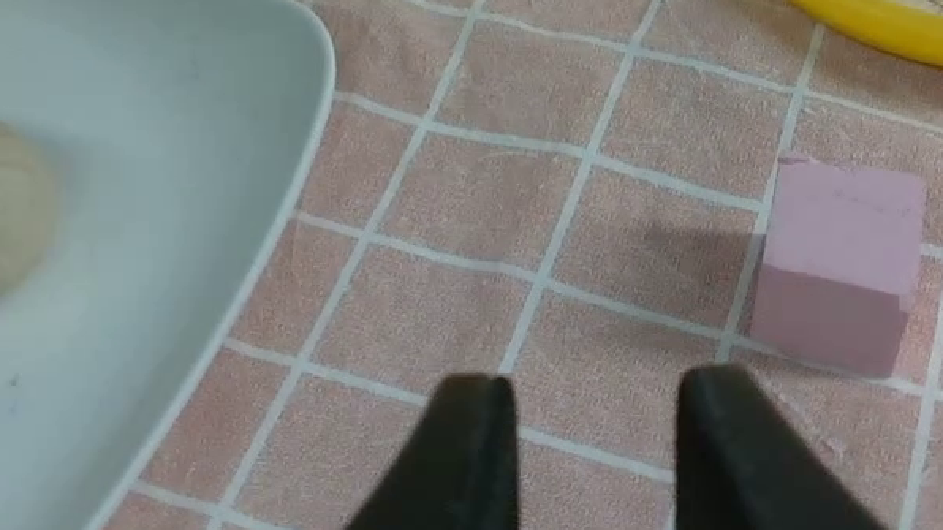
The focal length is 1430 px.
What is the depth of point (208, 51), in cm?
40.2
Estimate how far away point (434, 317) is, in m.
0.353
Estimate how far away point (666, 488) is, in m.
0.323
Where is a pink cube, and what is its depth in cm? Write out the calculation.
Pixel: (837, 277)
Opposite edges: (820, 362), (859, 170)
Size in pixels = √((859 - 820)² + (362 - 170)²) = 196 px
True size ≈ 4.6 cm
Depth = focal length × true size / size in pixels = 1430 × 4.6 / 196 = 33.6 cm
